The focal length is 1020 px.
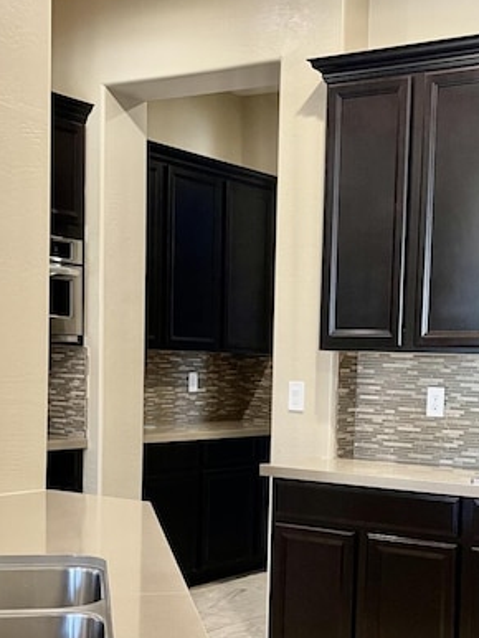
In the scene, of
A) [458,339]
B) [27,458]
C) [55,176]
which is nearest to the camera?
[27,458]

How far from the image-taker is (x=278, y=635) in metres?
3.99

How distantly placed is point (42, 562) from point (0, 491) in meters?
0.94

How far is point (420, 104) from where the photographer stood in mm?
3958

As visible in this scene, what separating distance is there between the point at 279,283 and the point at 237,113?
296 cm

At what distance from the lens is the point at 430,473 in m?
3.80

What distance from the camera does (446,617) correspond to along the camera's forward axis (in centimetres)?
354

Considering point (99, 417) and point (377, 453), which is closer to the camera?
point (377, 453)

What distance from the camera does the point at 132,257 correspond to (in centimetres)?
537

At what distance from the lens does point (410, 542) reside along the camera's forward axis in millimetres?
3640

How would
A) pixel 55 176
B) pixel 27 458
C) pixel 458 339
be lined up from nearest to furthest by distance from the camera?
pixel 27 458 < pixel 458 339 < pixel 55 176

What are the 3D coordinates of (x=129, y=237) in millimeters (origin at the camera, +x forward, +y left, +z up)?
(5348, 552, 405)

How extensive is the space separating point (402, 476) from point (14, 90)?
187cm

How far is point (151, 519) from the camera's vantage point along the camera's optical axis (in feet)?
7.72

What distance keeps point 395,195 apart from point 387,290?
0.36m

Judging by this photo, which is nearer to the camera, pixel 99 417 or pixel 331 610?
pixel 331 610

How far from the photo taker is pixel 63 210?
5.14 metres

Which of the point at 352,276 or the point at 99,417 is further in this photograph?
the point at 99,417

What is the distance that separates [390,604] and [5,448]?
1.64m

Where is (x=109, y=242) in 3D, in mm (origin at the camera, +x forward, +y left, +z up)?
(5236, 639, 371)

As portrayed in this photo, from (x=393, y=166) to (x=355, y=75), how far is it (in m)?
0.41

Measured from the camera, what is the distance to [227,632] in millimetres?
4880

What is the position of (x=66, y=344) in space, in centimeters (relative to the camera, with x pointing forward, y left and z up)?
(518, 85, -14)
